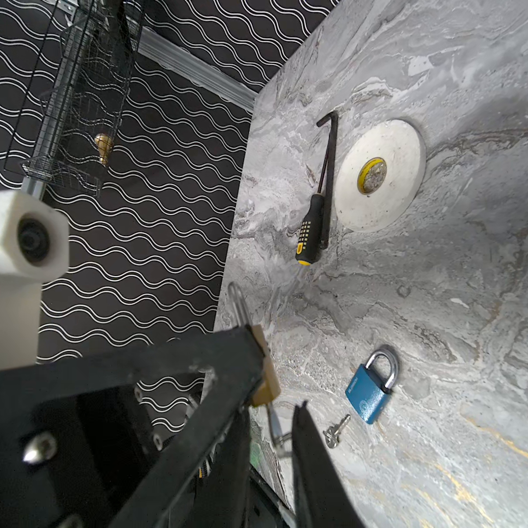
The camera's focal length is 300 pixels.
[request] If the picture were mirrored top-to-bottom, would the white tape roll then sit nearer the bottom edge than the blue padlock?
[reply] Yes.
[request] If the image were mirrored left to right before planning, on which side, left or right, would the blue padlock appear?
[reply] Left.
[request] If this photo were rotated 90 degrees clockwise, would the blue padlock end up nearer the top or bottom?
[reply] Bottom.
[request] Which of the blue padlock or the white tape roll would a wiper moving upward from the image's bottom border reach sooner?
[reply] The blue padlock.
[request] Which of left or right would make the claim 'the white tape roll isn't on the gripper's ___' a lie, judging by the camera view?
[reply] Right.
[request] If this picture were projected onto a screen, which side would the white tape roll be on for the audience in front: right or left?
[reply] Right.
